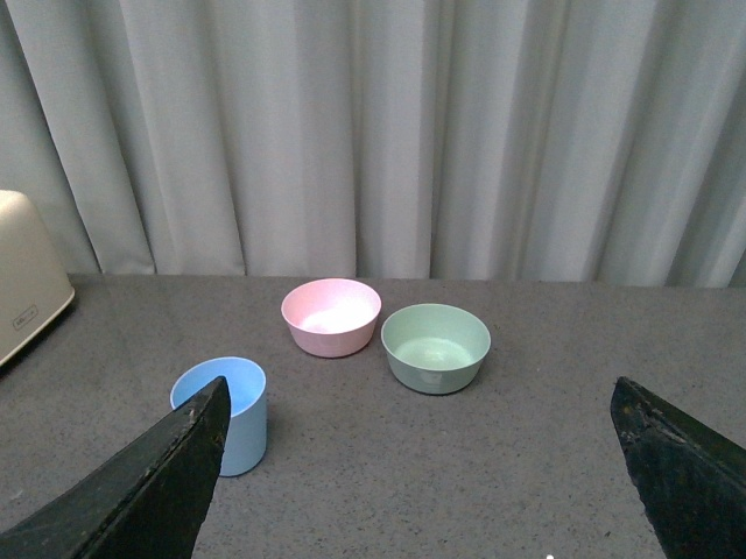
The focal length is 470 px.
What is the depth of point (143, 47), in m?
0.525
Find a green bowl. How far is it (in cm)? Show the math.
Pixel: (436, 344)
Edge pixels: (386, 349), (488, 349)
Span in the image = 488 − 386 = 102 px
Physical span ≈ 11.4 cm
Depth = focal length × physical span ÷ span in the image = 470 × 11.4 ÷ 102 = 52.5 cm
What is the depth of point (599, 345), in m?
0.573
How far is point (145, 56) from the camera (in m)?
0.530
